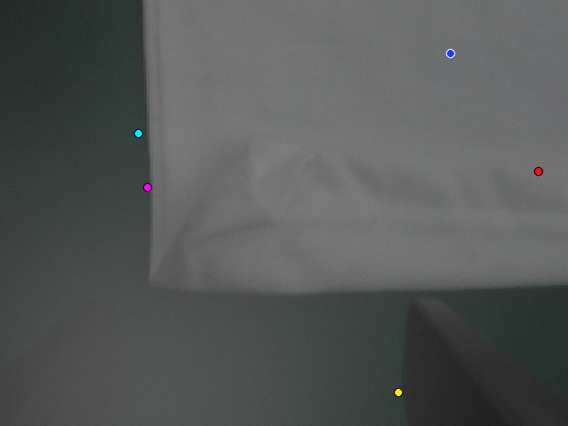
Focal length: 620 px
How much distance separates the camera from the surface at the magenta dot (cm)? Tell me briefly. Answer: Approximately 15.5 cm.
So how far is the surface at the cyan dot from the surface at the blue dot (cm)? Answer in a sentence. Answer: That's roughly 8.7 cm.
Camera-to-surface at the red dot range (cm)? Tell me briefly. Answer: Estimated at 17.9 cm.
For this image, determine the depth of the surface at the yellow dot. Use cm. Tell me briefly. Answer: 17.4 cm or so.
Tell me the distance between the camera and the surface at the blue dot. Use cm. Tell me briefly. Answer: 17.1 cm or so.
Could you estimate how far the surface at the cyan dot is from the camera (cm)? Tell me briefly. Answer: Roughly 15.4 cm.
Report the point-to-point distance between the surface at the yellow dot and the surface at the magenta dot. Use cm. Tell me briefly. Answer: 8.8 cm
